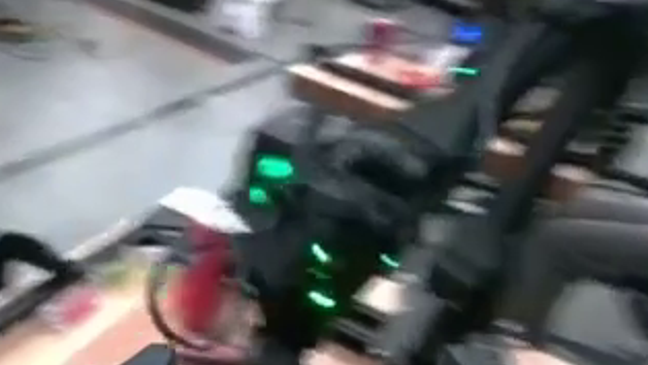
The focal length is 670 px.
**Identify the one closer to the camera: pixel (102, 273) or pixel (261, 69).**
pixel (102, 273)

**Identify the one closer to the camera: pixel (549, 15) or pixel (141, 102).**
pixel (549, 15)

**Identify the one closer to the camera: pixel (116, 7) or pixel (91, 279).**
pixel (91, 279)

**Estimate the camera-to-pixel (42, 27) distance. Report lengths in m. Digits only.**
4.4

